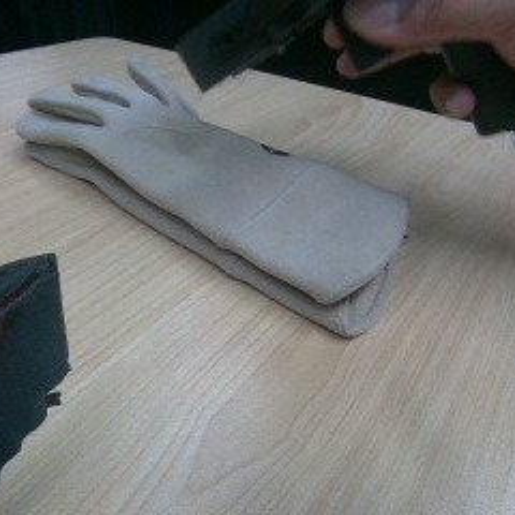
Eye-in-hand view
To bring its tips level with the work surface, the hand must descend 5.8 centimeters.
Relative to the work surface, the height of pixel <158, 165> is 2.4 centimeters.
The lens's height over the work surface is 13.1 centimeters.
